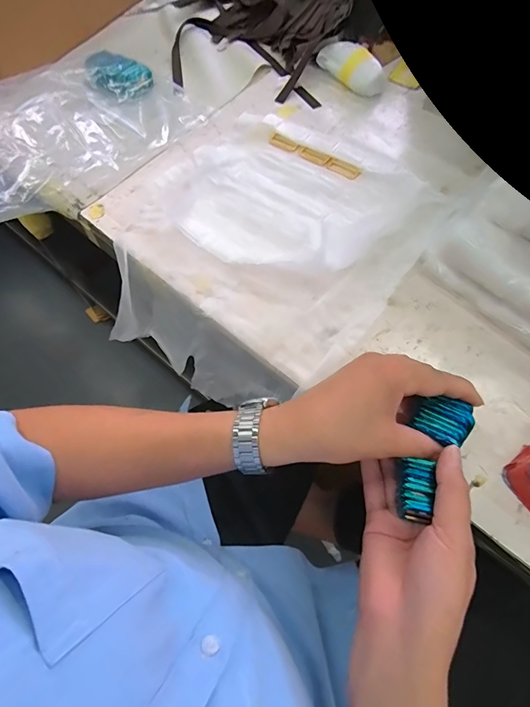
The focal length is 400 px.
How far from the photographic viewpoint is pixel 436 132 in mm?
567

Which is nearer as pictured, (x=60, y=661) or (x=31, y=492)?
(x=60, y=661)

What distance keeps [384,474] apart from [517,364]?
0.195 m

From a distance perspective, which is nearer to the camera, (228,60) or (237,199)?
(237,199)

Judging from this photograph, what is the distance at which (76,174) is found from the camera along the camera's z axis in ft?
1.632

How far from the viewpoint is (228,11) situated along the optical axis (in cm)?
70.7

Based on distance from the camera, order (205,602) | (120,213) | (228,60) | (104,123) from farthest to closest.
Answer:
(228,60) → (104,123) → (120,213) → (205,602)

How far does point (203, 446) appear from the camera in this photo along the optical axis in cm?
31.3

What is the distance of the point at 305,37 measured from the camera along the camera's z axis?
638 mm

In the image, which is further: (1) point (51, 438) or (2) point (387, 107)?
(2) point (387, 107)

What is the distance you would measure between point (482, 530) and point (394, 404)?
15.4 cm

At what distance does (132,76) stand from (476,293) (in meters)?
0.586

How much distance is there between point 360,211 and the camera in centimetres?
48.6

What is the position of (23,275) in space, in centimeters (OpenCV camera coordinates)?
(-106.7, -34.4, 174.4)

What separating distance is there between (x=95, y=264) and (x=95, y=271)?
0.021m

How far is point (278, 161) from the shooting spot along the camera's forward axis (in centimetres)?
54.0

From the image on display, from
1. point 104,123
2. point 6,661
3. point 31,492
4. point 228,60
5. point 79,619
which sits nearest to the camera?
point 6,661

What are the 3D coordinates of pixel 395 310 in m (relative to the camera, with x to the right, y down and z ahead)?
(0.145, -0.048, 0.440)

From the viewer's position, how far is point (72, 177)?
0.498m

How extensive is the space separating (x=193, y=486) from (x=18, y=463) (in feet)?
0.614

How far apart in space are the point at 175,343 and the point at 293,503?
0.862 ft

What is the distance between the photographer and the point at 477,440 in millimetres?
381

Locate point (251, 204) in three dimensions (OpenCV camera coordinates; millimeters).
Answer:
(-18, -190, 505)
